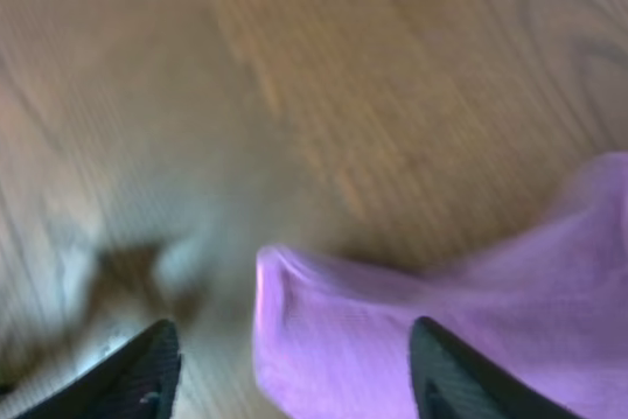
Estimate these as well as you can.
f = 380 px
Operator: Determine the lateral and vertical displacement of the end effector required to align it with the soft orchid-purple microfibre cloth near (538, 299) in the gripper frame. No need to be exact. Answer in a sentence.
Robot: Aligning the claw with the soft orchid-purple microfibre cloth near (538, 299) in the tool frame takes 19 cm right and 11 cm down.
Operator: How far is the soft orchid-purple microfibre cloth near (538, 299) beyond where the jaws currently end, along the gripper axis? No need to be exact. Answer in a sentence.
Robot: The remaining forward travel before the fingers are even with the soft orchid-purple microfibre cloth near (538, 299) is 17 cm.
